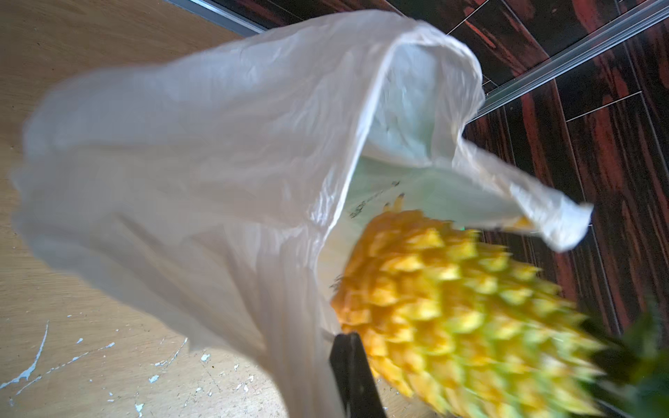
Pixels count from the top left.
Give me the depth of the spot at column 387, row 397. (in inches) Leave out the unit.
17.0
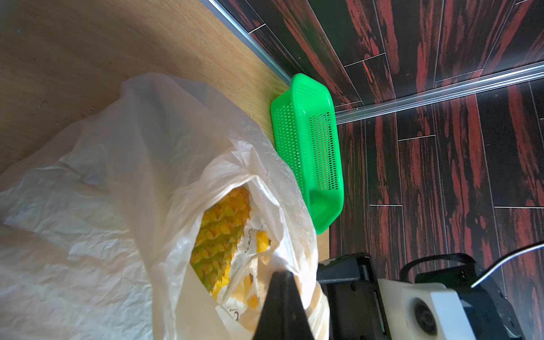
Give me the depth of the spot at column 399, row 70. (in inches) Leave out the unit.
21.8
